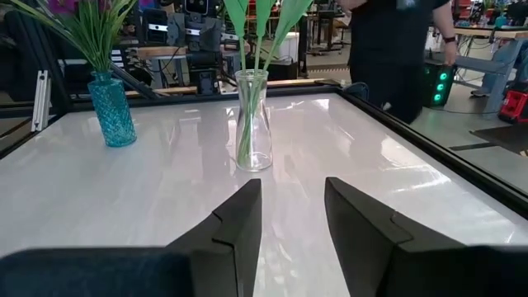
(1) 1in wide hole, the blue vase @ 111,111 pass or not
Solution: no
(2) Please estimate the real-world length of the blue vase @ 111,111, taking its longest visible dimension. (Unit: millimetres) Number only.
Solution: 133
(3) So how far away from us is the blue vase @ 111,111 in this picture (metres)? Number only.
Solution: 0.464
